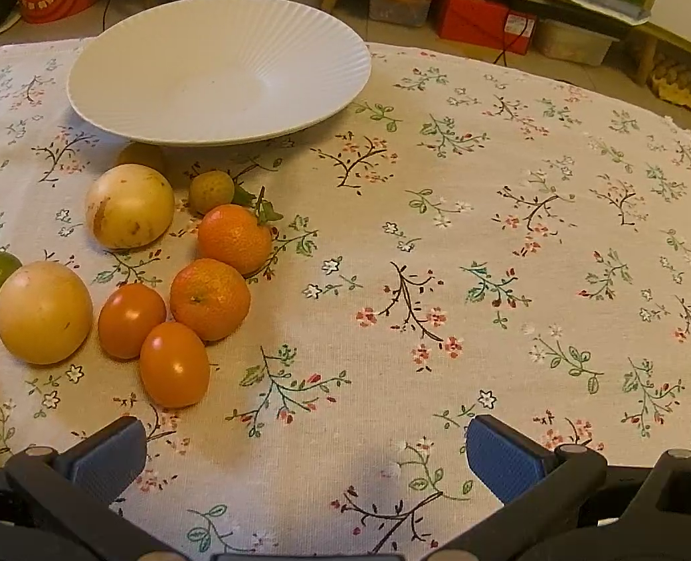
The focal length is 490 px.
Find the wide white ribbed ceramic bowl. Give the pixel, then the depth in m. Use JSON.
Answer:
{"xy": [218, 71], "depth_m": 0.353}

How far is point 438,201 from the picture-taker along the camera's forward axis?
297 mm

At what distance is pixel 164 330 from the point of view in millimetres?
203

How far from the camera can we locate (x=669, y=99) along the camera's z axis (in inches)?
44.03

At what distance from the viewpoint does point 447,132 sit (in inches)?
13.31

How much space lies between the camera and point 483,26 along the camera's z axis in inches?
41.14

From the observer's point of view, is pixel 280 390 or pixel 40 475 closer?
pixel 40 475

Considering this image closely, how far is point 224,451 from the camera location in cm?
19.9

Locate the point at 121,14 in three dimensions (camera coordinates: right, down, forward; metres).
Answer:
(-0.553, -0.691, 1.038)

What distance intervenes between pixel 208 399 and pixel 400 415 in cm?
8.7

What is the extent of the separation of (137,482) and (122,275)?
0.113 metres

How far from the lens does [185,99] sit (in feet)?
1.082

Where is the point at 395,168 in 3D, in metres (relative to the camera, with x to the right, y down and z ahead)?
(0.032, -0.072, 0.310)

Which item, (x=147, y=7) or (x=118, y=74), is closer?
(x=118, y=74)

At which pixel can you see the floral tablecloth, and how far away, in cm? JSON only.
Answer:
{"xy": [510, 267], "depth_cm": 27.4}

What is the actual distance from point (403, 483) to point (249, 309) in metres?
0.105

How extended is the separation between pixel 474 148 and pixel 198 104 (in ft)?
0.648

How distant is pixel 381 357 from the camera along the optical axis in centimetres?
23.0

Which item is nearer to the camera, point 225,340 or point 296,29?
point 225,340
